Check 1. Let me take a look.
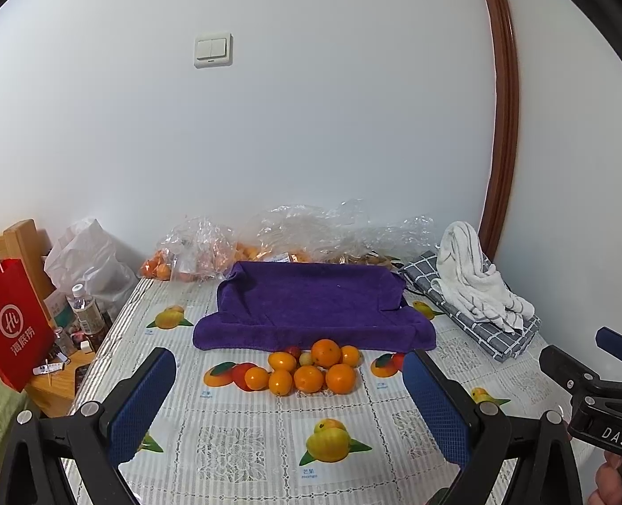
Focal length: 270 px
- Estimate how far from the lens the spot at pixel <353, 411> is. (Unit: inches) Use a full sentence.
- The estimated depth of the spot at pixel <353, 411> from the camera is 12.1 inches.
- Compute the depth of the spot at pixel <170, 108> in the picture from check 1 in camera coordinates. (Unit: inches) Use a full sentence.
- The distance between the lens and the spot at pixel <170, 108> in the picture from check 1 is 20.3 inches.
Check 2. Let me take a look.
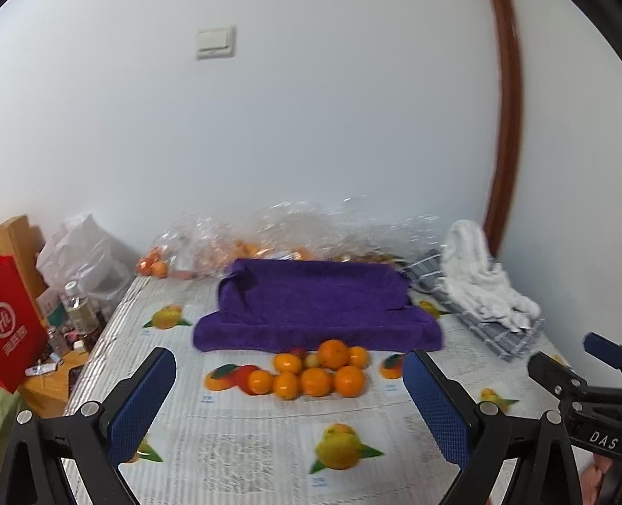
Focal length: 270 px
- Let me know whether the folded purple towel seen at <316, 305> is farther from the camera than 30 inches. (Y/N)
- N
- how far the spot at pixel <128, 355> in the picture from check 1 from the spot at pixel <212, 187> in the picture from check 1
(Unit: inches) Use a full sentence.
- The spot at pixel <128, 355> in the picture from check 1 and the spot at pixel <212, 187> in the picture from check 1 are 16.7 inches apart.
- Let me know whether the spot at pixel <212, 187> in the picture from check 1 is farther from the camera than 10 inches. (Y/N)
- Y
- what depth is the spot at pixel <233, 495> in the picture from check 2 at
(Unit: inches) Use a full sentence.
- From the lens, the spot at pixel <233, 495> in the picture from check 2 is about 7.0 inches away.
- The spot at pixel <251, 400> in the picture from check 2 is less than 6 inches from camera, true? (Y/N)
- N
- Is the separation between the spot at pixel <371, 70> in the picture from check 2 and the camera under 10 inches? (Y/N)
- N
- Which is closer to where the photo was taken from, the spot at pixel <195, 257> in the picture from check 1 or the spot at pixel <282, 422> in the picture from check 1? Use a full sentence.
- In the depth comparison of the spot at pixel <195, 257> in the picture from check 1 and the spot at pixel <282, 422> in the picture from check 1, the closer one is the spot at pixel <282, 422> in the picture from check 1.
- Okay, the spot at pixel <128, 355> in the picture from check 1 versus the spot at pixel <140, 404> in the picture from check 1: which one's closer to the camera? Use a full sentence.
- Of the spot at pixel <140, 404> in the picture from check 1 and the spot at pixel <128, 355> in the picture from check 1, the one nearer the lens is the spot at pixel <140, 404> in the picture from check 1.
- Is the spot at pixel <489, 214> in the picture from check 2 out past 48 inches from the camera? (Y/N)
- N
